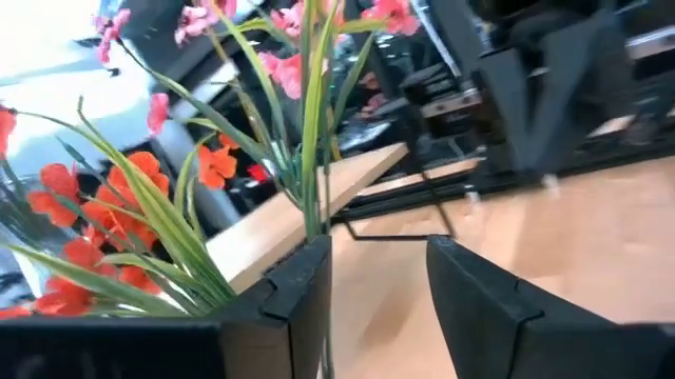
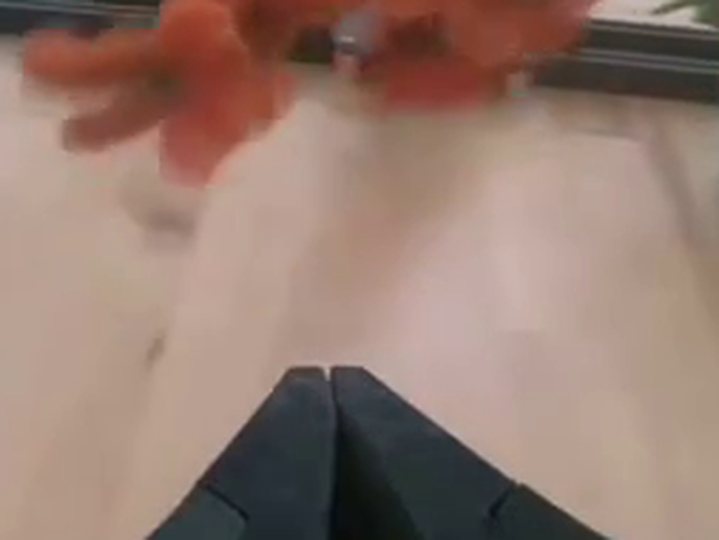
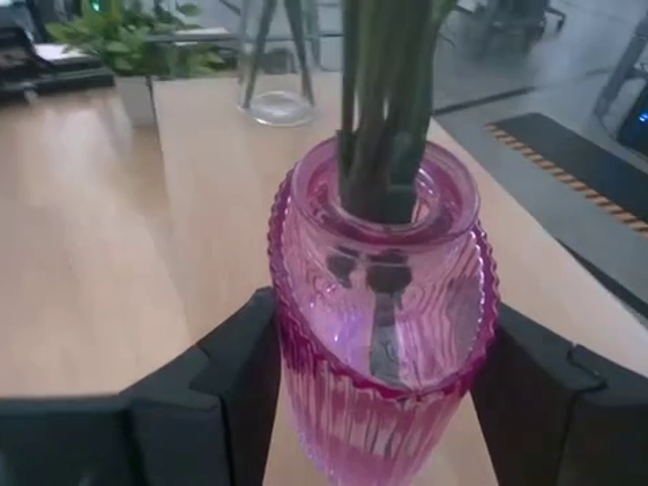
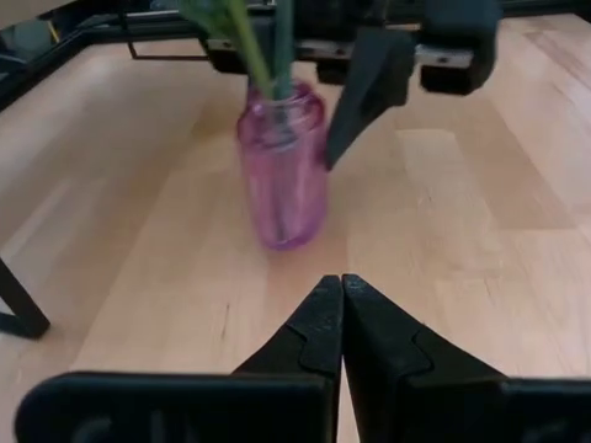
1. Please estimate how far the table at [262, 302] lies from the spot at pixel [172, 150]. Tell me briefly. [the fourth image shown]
Around 193 millimetres.
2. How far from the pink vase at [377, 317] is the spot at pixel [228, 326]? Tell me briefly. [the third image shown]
That's roughly 28 millimetres.
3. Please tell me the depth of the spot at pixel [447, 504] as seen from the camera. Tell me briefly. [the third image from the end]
It's about 72 millimetres away.
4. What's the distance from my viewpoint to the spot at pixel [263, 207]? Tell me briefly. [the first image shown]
The depth is 480 millimetres.
